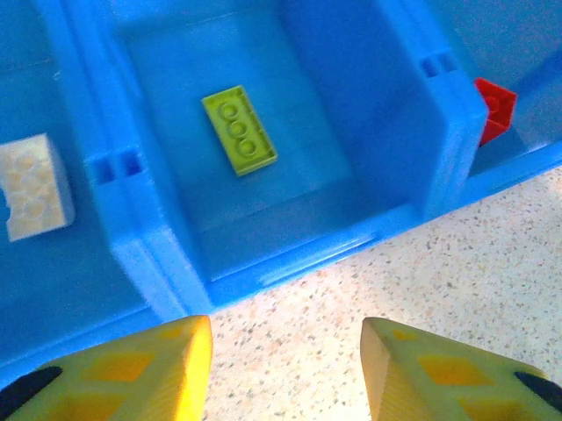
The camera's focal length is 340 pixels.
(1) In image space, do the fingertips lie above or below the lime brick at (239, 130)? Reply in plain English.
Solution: The fingertips appear below the lime brick at (239, 130) in the photo.
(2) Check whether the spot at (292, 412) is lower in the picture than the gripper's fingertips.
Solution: Yes.
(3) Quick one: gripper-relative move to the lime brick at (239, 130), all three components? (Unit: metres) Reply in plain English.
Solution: 0.04 metres left, 0.01 metres up and 0.18 metres forward in the gripper frame.
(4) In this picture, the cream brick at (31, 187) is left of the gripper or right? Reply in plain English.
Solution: left
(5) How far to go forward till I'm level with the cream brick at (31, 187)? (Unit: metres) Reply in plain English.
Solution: 0.13 metres from the fingertips.
